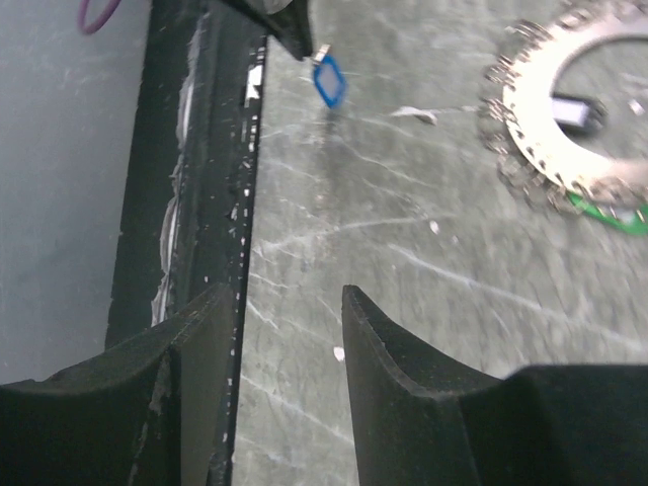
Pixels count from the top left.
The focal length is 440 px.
Input: If I want to set a napkin beside the blue-tagged key at column 329, row 80 on the side facing the green tag at column 628, row 222, which side of the blue-tagged key at column 329, row 80 is that in the image, left or right?
Output: Right
Input: Poking the green tag at column 628, row 222 so it drifts toward the blue-tagged key at column 329, row 80: right or left side, as the camera sees it?
Output: Right
